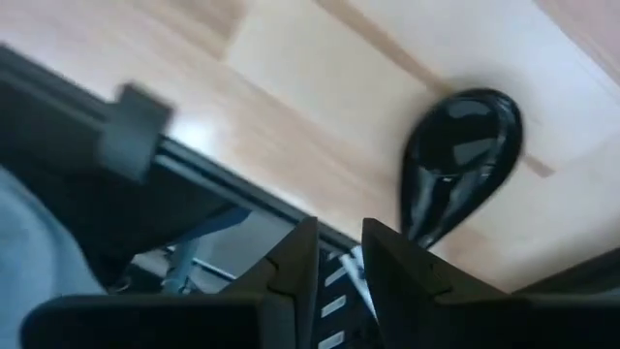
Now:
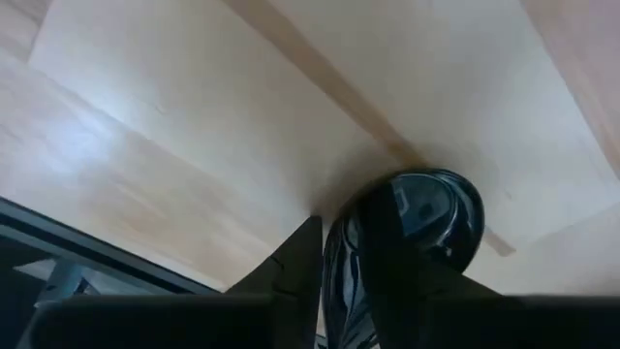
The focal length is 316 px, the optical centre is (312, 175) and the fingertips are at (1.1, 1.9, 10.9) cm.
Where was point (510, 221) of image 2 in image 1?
[545, 143]
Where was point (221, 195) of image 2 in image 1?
[325, 141]
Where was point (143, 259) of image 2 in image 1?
[273, 196]
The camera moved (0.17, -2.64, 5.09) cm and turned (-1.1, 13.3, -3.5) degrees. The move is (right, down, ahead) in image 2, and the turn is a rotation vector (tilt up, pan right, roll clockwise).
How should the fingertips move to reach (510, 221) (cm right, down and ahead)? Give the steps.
Same point in image 1: (545, 143)
Lens distortion: small
Without the rotation = (545, 143) rotated by (1.1, -13.3, 3.5) degrees = (449, 152)
Parallax in y = 152 - 221 = -69 px
Pixels from centre = 152 - 175 = -23 px
Depth = (focal length × move down - pixels from centre × move ahead) / parallax = (316 × (-2.64) - (-23) × 5.09) / (-69) = (-834.24 - (-117.07)) / (-69) = -717.17 / (-69) = 10.4 cm
Right of the camera = (x - centre x) × depth / focal length = (510 - 312) × 10.4 / 316 = 6.5 cm
Down from the camera = (y - centre y) × depth / focal length = (221 - 175) × 10.4 / 316 = 1.5 cm
Offset = (right, down, depth) - fingertips = (6.5, 1.5, 10.4) - (1.1, 1.9, 10.9) = (5.4, -0.4, -0.5) cm
Between the fingers? no
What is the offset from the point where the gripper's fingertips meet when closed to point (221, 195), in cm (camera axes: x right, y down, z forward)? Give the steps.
Same point in image 1: (325, 141)
Lens distortion: small
Without the rotation = (325, 141) rotated by (1.1, -13.3, 3.5) degrees = (253, 133)
Parallax in y = 133 - 195 = -62 px
Pixels from centre = 133 - 175 = -42 px
Depth = (focal length × move down - pixels from centre × move ahead) / parallax = (316 × (-2.64) - (-42) × 5.09) / (-62) = (-834.24 - (-213.78)) / (-62) = -620.46 / (-62) = 10.0 cm
Right of the camera = (x - centre x) × depth / focal length = (221 - 312) × 10.0 / 316 = -2.9 cm
Down from the camera = (y - centre y) × depth / focal length = (195 - 175) × 10.0 / 316 = 0.6 cm
Offset = (right, down, depth) - fingertips = (-2.9, 0.6, 10.0) - (1.1, 1.9, 10.9) = (-4.0, -1.3, -0.9) cm
Between the fingers? maybe
